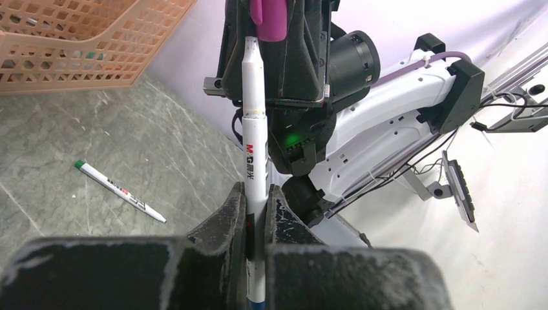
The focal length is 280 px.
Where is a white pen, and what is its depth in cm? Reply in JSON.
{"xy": [84, 167], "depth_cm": 33.6}
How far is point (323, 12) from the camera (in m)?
0.172
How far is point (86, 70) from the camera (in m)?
0.401
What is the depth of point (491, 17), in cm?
69.1
